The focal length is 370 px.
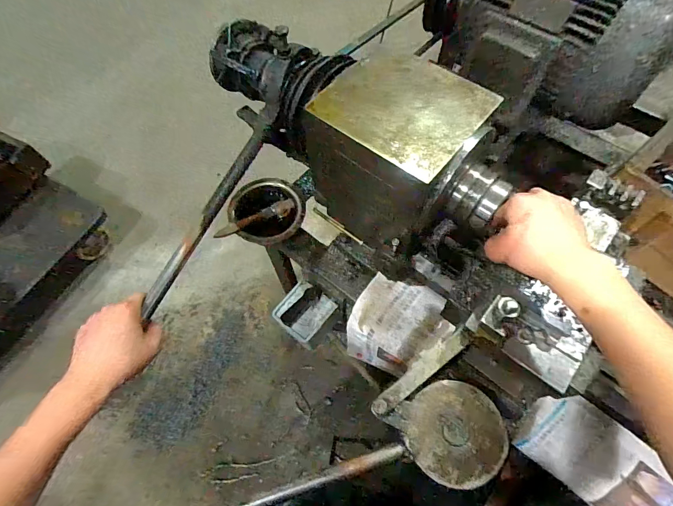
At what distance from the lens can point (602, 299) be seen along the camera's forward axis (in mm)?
293

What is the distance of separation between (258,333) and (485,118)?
1.162 metres

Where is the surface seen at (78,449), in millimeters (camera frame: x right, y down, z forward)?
(-686, 521, 974)

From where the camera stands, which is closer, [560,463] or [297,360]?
[560,463]

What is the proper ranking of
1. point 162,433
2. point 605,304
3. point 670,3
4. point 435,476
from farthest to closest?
point 162,433
point 670,3
point 435,476
point 605,304

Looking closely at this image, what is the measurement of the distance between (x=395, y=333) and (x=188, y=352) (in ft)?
3.228

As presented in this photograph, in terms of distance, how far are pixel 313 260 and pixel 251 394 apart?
0.799 meters

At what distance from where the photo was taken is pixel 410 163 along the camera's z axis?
382 mm

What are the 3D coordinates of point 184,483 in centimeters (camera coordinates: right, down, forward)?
(-47.9, 72.6, 115.8)

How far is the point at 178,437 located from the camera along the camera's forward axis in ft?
3.938

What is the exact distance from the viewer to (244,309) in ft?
4.627

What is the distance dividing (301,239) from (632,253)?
55.2 centimetres

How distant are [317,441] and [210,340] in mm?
523

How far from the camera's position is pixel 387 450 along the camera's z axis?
39.0 cm

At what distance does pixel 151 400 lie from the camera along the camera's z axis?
119.1 centimetres

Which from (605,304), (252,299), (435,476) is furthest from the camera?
(252,299)

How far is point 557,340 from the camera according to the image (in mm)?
381

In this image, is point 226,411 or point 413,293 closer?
point 413,293

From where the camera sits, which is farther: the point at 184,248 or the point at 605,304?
the point at 184,248

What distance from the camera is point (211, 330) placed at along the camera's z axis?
4.506ft

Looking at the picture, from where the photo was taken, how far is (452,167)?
38.6cm

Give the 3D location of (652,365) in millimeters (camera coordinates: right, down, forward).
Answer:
(225, 80, 262)

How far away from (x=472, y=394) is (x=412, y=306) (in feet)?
0.683
